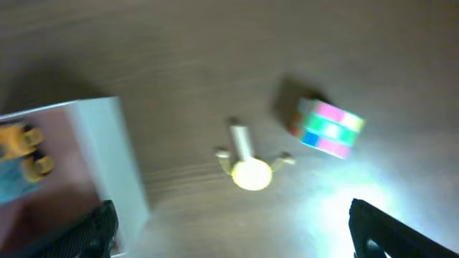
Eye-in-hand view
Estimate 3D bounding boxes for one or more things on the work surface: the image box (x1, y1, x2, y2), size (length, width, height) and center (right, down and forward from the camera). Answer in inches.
- colorful puzzle cube: [290, 99, 364, 158], [2.7, 2.2, 2.1], [5.0, -0.1, 12.4] in

